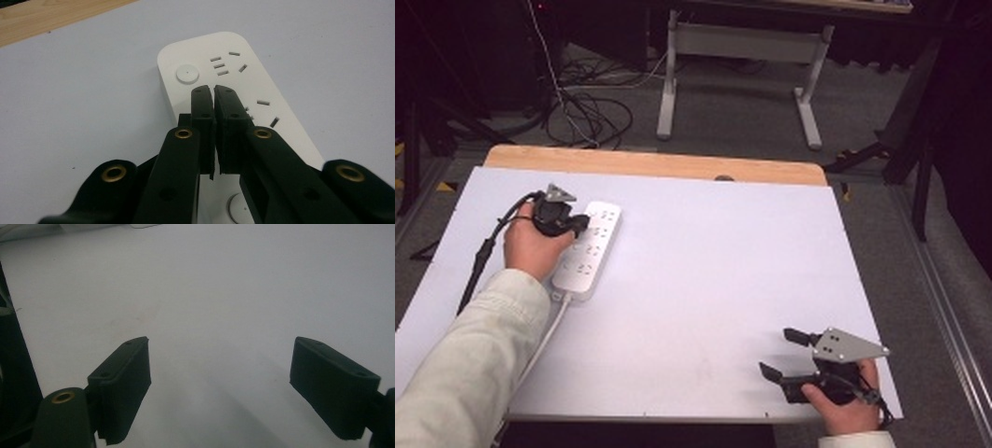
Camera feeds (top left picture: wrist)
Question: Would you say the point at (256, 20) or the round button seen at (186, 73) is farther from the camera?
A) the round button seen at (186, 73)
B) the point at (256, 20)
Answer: B)

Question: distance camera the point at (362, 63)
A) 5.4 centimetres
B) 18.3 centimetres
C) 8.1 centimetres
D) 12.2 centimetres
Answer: B)

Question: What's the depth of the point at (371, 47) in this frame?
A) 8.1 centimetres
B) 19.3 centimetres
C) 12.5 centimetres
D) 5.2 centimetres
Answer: B)

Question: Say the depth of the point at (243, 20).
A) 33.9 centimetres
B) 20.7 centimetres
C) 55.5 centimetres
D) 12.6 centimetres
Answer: B)

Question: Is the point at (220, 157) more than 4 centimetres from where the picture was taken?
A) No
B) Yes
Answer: B)

